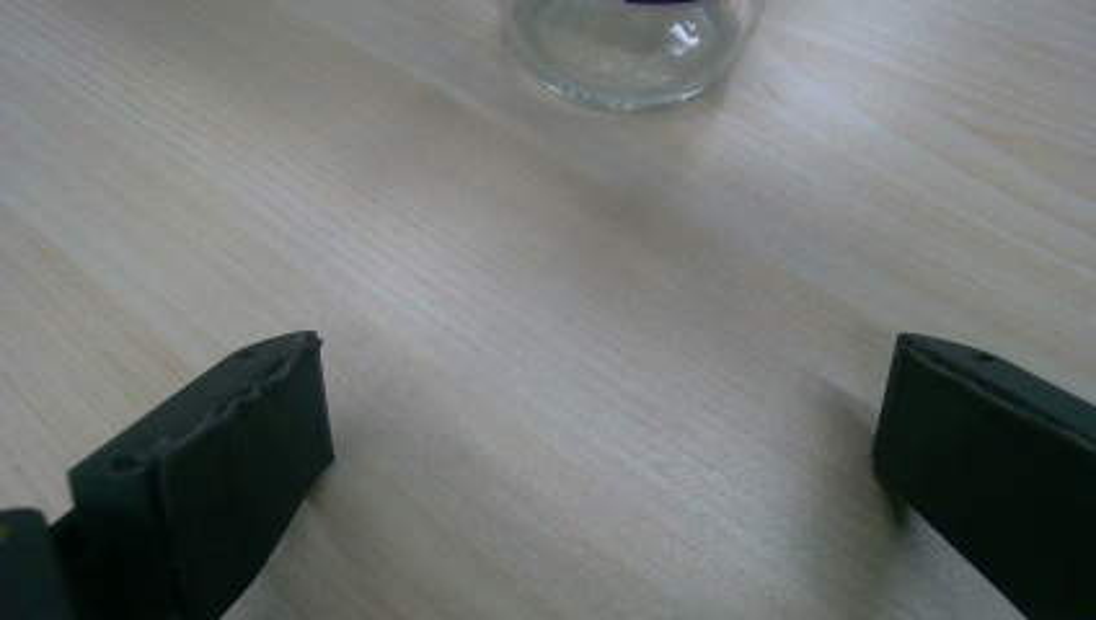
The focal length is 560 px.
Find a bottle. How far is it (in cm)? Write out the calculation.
Pixel: (626, 55)
Endpoints: (518, 55), (737, 55)
Apparent span = 737 - 518 = 219 px
True span: about 5.6 cm
Distance from the camera = focal length * true span / apparent span = 560 * 5.6 / 219 = 14.3 cm
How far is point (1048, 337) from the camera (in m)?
0.109
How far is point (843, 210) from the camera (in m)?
0.122
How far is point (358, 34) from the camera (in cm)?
14.7
